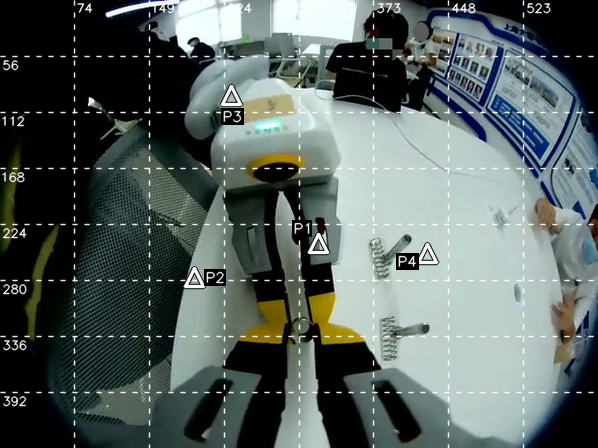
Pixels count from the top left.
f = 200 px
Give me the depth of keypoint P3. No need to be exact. approximately 8 centimeters
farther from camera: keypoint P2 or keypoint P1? keypoint P2
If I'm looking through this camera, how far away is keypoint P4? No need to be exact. approximately 24 centimeters
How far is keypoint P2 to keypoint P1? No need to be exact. approximately 17 centimeters
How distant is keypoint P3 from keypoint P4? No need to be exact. approximately 29 centimeters
